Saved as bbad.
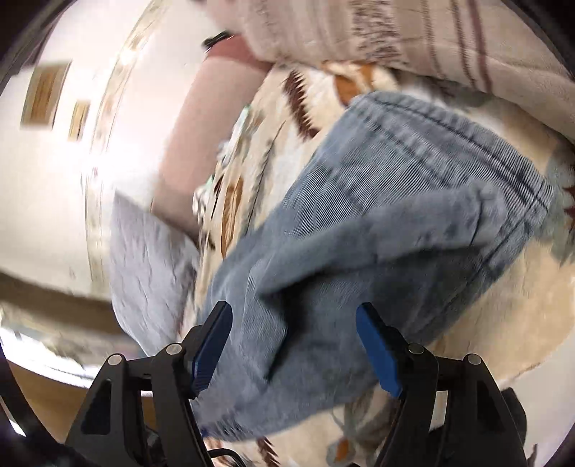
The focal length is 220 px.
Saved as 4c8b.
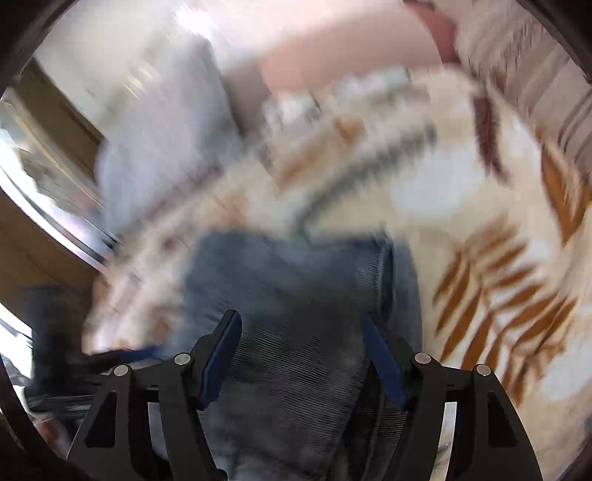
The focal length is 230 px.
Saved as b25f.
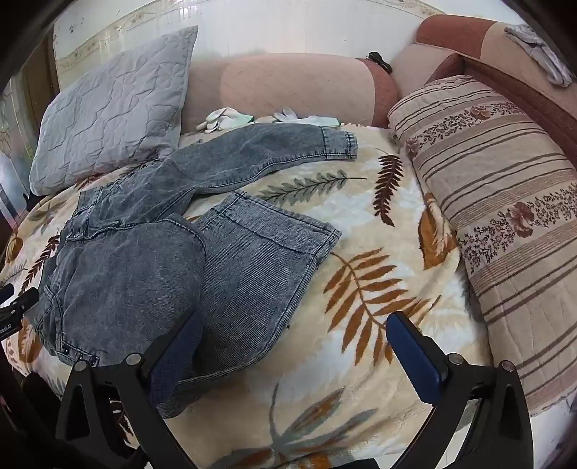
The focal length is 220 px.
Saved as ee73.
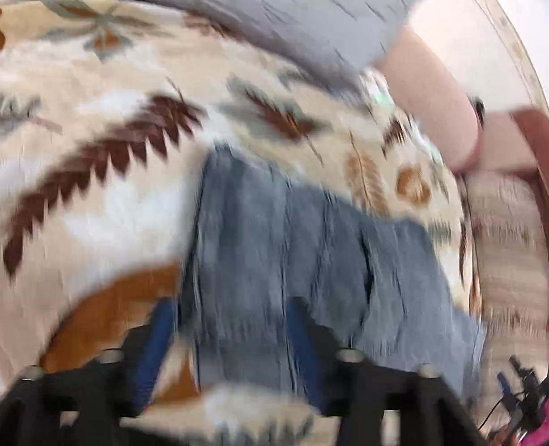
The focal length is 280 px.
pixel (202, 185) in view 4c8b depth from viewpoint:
47 cm.
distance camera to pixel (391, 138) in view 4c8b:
27 cm.
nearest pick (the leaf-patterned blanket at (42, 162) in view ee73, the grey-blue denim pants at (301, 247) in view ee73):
The leaf-patterned blanket.
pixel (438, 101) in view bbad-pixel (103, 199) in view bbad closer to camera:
Pixel (438, 101) in view bbad.
